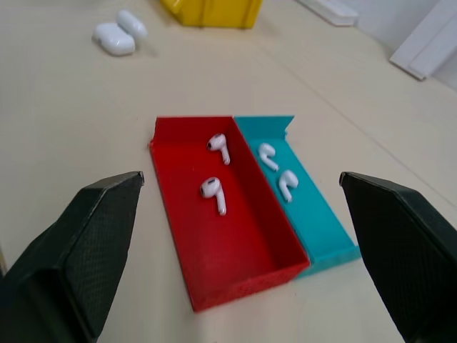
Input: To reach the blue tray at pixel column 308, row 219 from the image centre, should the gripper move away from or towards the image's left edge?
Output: away from
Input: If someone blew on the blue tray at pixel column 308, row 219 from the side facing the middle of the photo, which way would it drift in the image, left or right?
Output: right
